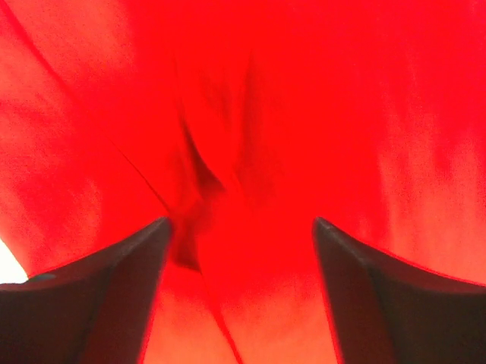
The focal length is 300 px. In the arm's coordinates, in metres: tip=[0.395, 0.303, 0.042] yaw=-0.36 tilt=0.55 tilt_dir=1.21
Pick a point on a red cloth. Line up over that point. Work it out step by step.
Red cloth: at (269, 115)
Spot straight below the gripper: (240, 209)
Offset right in the image ≈ 0.015 m
Offset up in the image ≈ 0.052 m
Image right, in the arm's axes = (cos(yaw), sin(yaw)) = (cos(-0.36), sin(-0.36)) = (0.936, -0.352)
Image up, in the arm's axes = (-sin(yaw), cos(yaw)) = (0.352, 0.936)
Move = offset right × image right + offset up × image up = 0.015 × (0.936, -0.352) + 0.052 × (0.352, 0.936) = (0.032, 0.043) m
New position = tip + move = (0.395, 0.303) + (0.032, 0.043) = (0.427, 0.346) m
Length of the move = √(0.032² + 0.043²) = 0.054 m
Lined up before moving (within 0.02 m)? 0.054 ≥ 0.02, so no
